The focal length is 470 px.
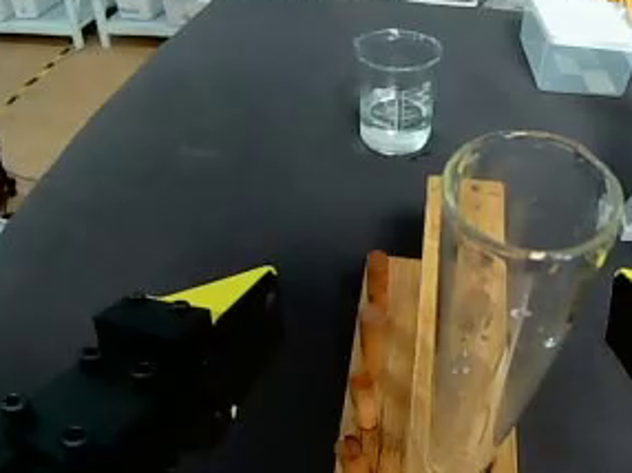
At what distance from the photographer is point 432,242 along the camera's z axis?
194 millimetres

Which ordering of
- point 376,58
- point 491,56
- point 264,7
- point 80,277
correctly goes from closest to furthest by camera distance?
point 80,277 → point 376,58 → point 491,56 → point 264,7

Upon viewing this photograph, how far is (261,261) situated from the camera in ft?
1.006

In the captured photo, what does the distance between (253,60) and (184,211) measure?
0.722 ft

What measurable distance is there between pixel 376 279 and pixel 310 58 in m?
0.334

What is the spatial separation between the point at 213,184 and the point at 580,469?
1.008ft

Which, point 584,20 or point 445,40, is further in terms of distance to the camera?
point 445,40

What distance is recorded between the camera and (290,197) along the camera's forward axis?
1.123 ft

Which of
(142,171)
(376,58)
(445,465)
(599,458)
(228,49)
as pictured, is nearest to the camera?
(445,465)

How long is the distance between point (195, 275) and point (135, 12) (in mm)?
2246

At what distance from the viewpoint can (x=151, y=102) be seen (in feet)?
1.432

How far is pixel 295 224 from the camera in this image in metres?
0.326

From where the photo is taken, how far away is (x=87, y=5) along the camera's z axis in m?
2.204

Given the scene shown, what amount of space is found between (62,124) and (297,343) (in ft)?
6.250

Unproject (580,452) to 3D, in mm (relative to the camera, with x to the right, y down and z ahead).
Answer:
(122, 122, 197)

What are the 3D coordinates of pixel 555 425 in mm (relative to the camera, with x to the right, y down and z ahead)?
(114, 107, 210)

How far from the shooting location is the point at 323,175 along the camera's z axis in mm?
356

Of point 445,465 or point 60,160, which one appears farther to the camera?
point 60,160

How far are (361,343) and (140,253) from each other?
0.564 feet

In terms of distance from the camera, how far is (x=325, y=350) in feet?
0.862

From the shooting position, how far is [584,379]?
223mm

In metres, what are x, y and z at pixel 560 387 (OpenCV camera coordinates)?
(0.124, 0.091, 0.223)

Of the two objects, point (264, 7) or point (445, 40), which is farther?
point (264, 7)
